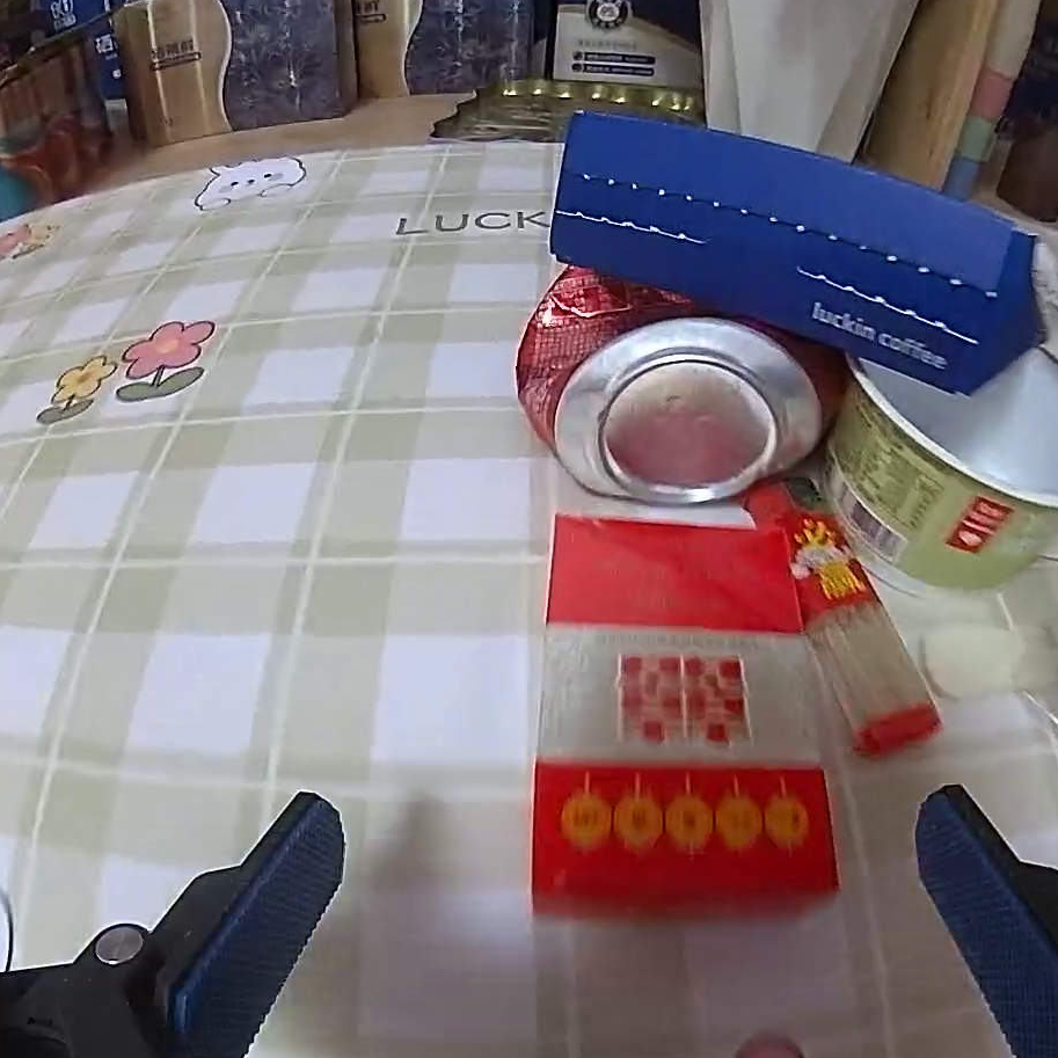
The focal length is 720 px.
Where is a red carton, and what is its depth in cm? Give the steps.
Location: (683, 713)
Opposite edges: (540, 714), (815, 714)
Apparent size = 815 - 540 = 275 px
True size ~ 5.5 cm
Depth = focal length * true size / apparent size = 720 * 5.5 / 275 = 14.4 cm
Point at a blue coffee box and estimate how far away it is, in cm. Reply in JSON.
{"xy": [793, 255], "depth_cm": 14.6}
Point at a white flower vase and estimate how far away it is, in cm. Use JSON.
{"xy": [804, 41], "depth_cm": 37.6}
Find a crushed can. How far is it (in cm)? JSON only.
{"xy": [688, 411], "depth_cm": 16.8}
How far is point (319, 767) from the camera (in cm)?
14.7
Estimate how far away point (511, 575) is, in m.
0.184
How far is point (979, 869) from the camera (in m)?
0.086
